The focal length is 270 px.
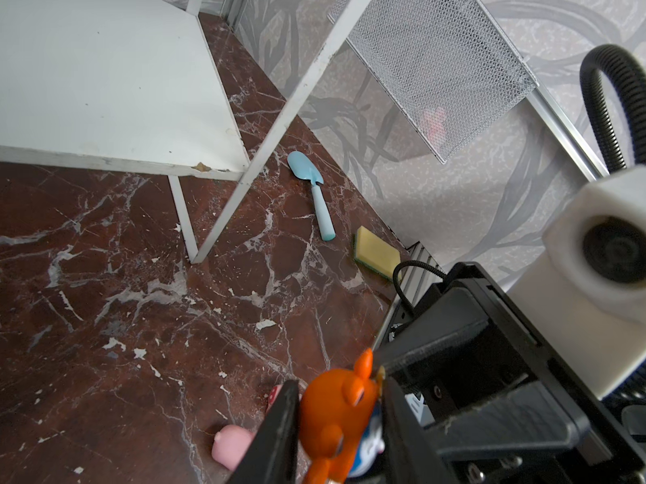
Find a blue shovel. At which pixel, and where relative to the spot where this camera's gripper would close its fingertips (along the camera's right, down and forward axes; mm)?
(324, 218), offset (-2, -91, 404)

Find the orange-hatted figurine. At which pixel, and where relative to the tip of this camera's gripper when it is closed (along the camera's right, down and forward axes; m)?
[333, 418], offset (-0.003, -0.003, -0.016)

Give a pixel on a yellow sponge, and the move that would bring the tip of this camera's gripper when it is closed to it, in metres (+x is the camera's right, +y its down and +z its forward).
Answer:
(374, 251), offset (0.100, -0.033, 0.451)

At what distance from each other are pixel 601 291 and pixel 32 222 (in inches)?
16.29

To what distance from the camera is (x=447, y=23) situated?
19.00 inches

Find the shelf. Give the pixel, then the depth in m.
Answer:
(80, 84), 0.189 m

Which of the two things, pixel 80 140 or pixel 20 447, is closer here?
pixel 80 140

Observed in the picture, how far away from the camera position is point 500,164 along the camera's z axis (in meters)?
0.553

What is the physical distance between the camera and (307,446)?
3.17 inches

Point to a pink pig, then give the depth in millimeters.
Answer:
(232, 444), 261 millimeters

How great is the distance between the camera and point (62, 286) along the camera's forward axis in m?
0.268

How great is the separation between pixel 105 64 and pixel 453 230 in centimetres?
67.2

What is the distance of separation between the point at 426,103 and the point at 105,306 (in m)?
0.555

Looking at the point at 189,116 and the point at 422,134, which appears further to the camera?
the point at 422,134

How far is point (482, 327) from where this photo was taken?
4.75 inches

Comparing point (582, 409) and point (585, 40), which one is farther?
point (585, 40)

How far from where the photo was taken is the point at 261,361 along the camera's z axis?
1.102 feet

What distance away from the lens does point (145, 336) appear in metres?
0.284

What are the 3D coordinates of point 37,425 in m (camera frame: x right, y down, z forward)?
(-0.214, 0.130, 0.221)

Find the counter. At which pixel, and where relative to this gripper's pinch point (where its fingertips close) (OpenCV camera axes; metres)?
(80, 293), offset (-0.232, -0.005, 0.178)

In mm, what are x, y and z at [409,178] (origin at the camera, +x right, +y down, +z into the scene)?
(217, -148, 664)

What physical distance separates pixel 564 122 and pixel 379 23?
1.298 feet

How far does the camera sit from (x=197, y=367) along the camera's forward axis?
29.7cm
